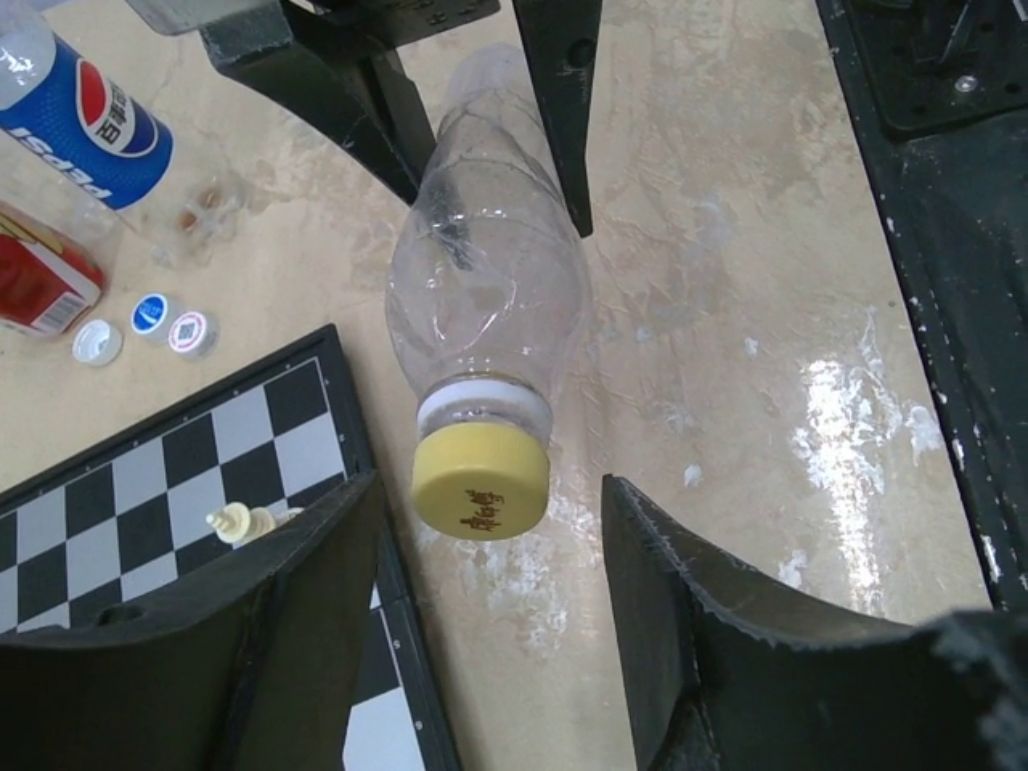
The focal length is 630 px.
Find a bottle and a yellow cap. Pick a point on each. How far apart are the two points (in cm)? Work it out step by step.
Bottle: pixel (487, 293), depth: about 14.9 cm
Yellow cap: pixel (479, 489), depth: about 13.2 cm
Gap across the image: about 4.4 cm
Depth gap = 14.9 - 13.2 = 1.7 cm
Straight-line distance = sqrt(gap across the image^2 + depth gap^2) = sqrt(4.4^2 + 1.7^2) = 4.7 cm
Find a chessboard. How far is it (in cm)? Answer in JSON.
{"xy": [108, 526], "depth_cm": 35.2}
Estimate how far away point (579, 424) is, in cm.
31.7
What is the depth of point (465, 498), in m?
0.13
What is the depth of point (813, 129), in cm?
33.5
